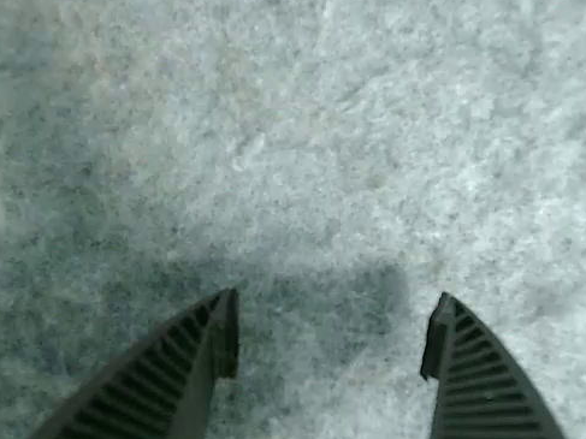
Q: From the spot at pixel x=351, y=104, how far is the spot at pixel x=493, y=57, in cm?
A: 4
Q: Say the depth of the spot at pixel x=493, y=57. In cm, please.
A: 15
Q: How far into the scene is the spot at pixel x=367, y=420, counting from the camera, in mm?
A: 135
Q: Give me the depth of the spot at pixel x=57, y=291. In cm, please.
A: 14
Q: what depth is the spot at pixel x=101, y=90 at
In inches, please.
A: 6
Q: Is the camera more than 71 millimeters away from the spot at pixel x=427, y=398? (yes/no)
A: yes
